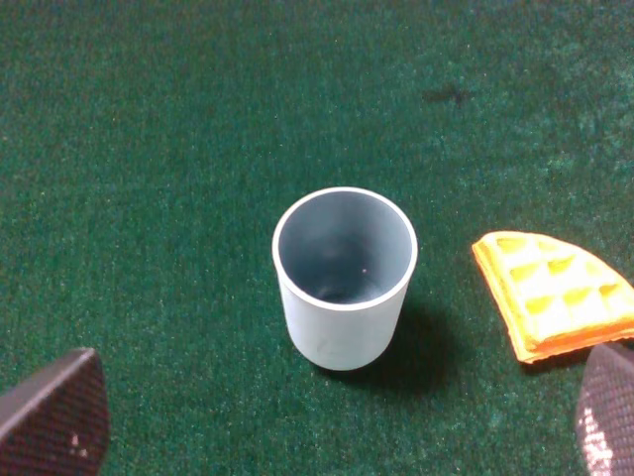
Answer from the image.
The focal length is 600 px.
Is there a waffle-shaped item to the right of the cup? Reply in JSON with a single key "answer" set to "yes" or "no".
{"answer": "yes"}
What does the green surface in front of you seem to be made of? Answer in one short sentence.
It seems to be made of a carpet-like or felt-like fabric.
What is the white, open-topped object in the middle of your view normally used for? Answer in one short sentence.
It is normally used for holding drinks.
How far is the cup at (344,277) from where the picture was taken (cm)?
38.0 centimeters
